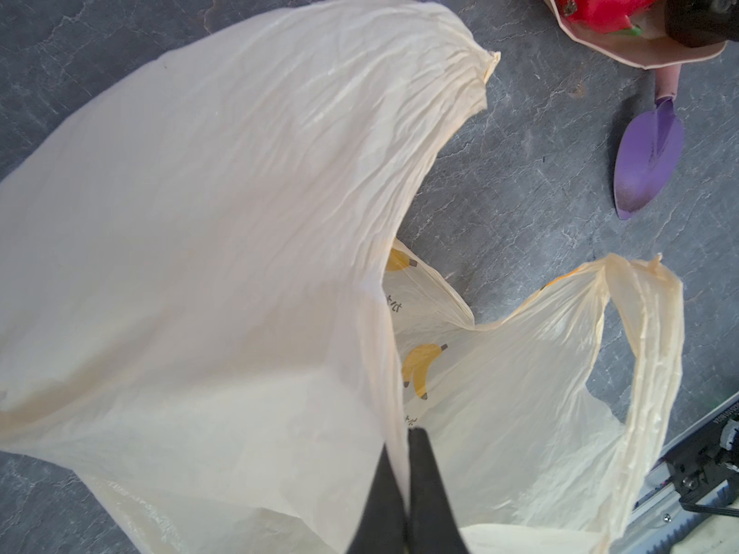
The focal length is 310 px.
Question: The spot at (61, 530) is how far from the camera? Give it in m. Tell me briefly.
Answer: The spot at (61, 530) lies at roughly 0.288 m from the camera.

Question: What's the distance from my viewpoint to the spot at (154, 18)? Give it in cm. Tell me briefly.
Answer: The camera is separated from the spot at (154, 18) by 26.1 cm.

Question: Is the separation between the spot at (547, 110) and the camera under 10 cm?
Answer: No

